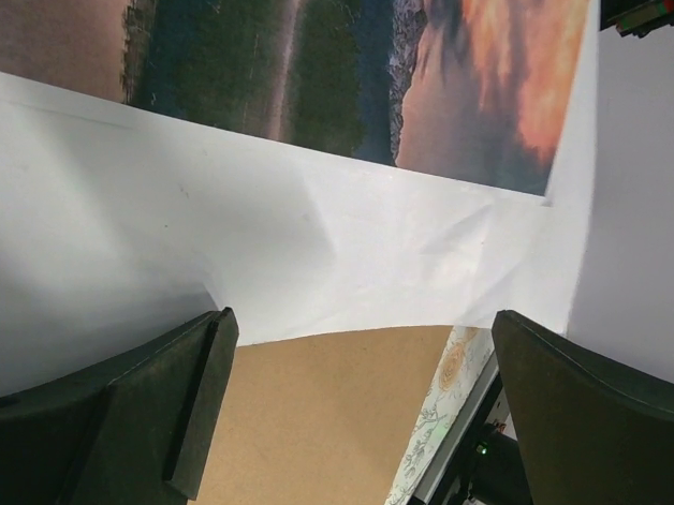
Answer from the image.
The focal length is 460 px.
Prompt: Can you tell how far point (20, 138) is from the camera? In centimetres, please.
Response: approx. 10.1 cm

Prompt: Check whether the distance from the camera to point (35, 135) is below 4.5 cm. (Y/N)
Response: N

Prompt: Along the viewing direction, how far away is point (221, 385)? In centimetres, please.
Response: approx. 14.1 cm

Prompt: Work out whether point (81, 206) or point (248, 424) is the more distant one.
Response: point (248, 424)

